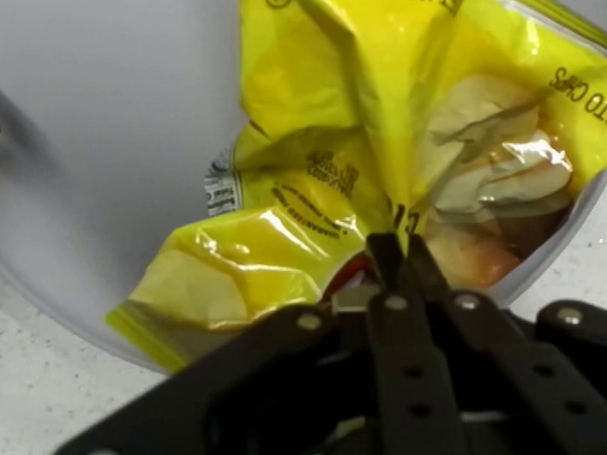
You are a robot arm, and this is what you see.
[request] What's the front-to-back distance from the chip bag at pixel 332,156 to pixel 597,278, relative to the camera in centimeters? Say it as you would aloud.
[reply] Twelve centimetres.
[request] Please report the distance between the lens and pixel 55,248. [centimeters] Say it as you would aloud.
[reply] Twenty-five centimetres.
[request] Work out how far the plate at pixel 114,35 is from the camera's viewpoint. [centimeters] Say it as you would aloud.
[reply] Twenty-three centimetres.
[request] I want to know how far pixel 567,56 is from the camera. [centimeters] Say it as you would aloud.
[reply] Fourteen centimetres.
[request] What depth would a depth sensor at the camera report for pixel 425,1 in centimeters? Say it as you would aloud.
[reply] Fourteen centimetres.
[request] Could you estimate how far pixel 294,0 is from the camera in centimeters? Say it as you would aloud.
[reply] Fourteen centimetres.
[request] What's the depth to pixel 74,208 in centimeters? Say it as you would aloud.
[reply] Twenty-five centimetres.
